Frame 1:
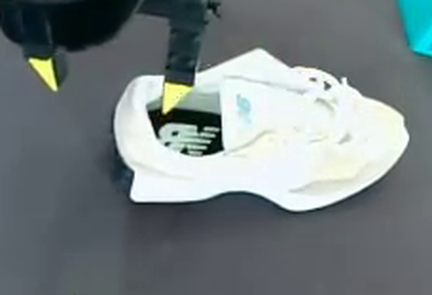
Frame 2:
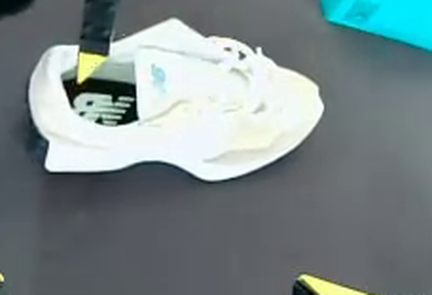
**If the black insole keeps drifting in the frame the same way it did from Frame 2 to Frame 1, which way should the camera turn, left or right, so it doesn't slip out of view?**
right

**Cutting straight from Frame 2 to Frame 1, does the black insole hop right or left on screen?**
right

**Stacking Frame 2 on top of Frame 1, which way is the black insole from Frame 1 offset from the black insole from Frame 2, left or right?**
right

